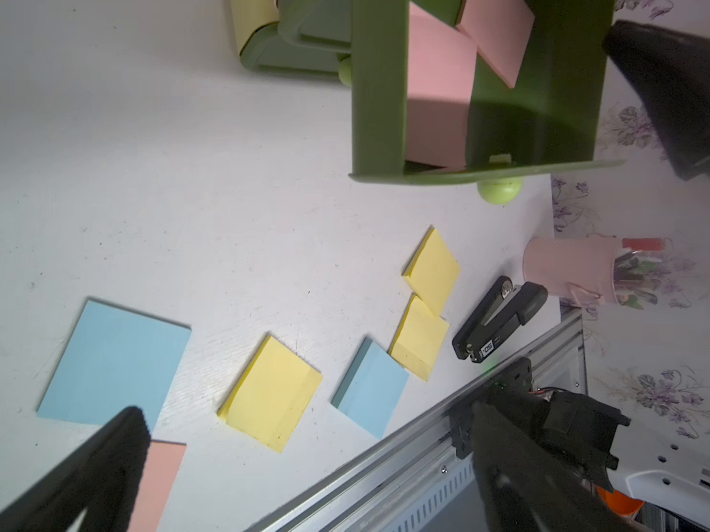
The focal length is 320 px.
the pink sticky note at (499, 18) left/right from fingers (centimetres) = right: 12
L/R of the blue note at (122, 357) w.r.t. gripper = left
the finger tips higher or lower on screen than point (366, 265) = lower
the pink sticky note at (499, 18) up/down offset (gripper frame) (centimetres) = up: 12
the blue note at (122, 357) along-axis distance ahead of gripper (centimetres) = 11
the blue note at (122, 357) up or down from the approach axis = down
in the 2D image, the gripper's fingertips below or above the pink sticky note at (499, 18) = below
